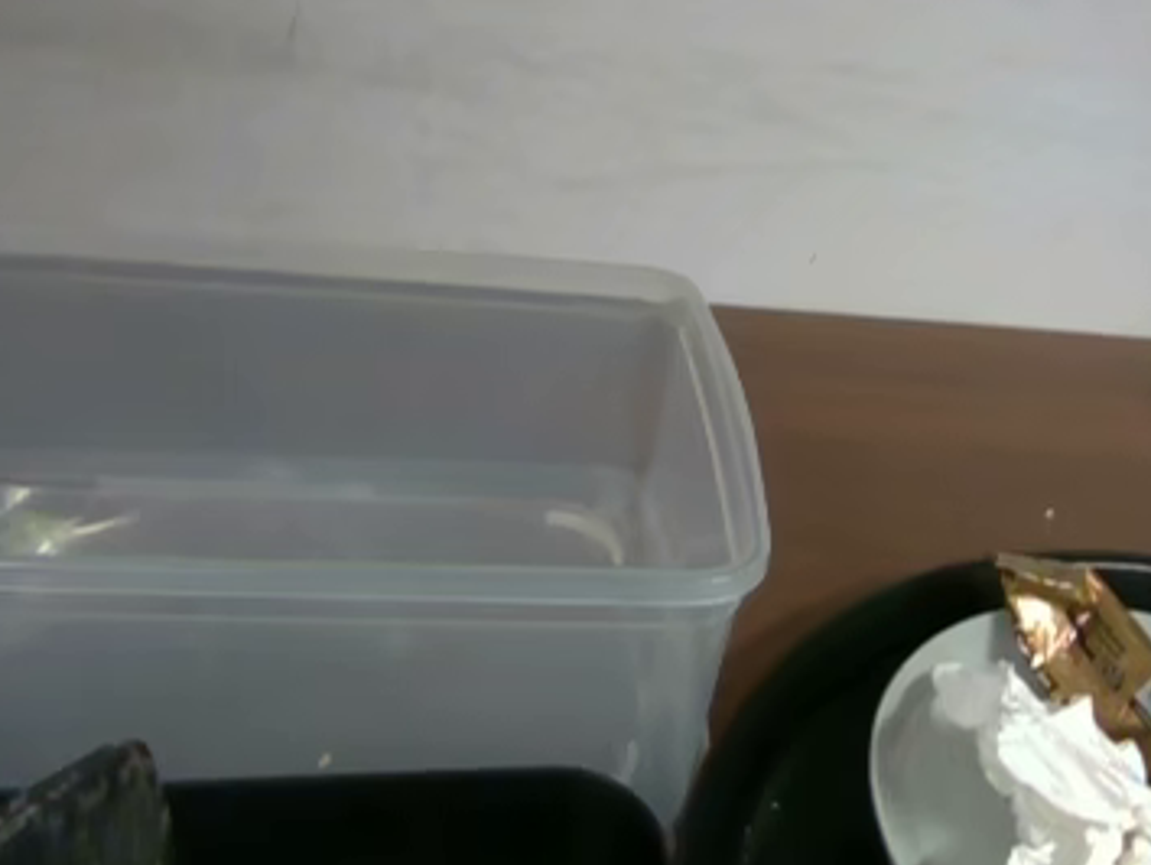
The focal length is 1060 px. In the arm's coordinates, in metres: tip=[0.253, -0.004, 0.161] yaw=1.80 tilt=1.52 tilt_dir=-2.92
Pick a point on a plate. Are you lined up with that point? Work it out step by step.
Plate: at (941, 814)
Going straight down, the gripper lands: below the picture
Gap right in the picture ≈ 0.091 m
Gap up in the picture ≈ 0.141 m
Picture right, in the arm's axes = (cos(yaw), sin(yaw)) = (cos(1.80), sin(1.80)) = (-0.227, 0.974)
Picture up, in the arm's axes = (-sin(yaw), cos(yaw)) = (-0.974, -0.227)
Move = gap right × picture right + gap up × picture up = 0.091 × (-0.227, 0.974) + 0.141 × (-0.974, -0.227) = (-0.158, 0.057) m
Target = tip + move = (0.253, -0.004) + (-0.158, 0.057) = (0.095, 0.053) m
Distance to move = √((-0.158)² + 0.057²) = 0.168 m
Lined up (within 0.02 m)? 0.168 ≥ 0.02, so no
